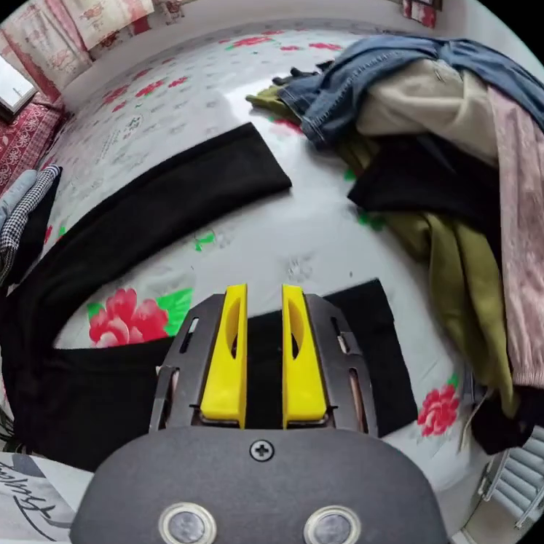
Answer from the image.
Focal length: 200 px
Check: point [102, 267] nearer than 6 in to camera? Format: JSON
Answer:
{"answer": false}
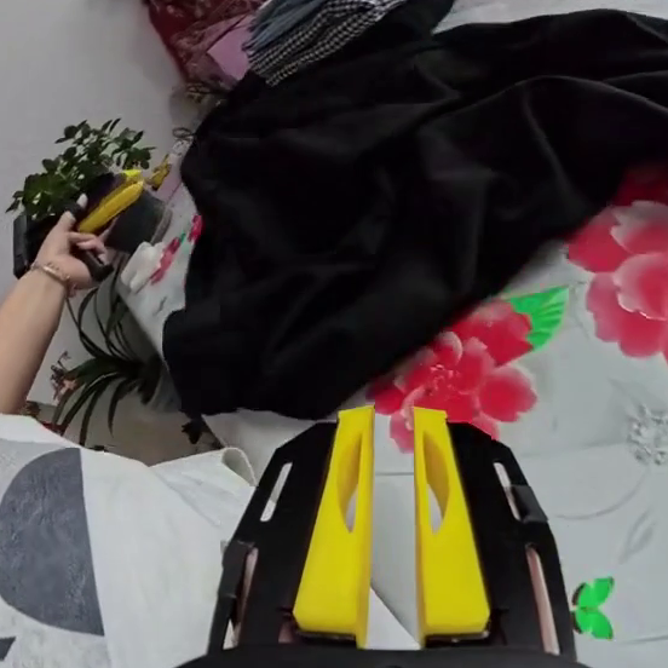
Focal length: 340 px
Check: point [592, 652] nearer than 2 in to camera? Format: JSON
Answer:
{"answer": false}
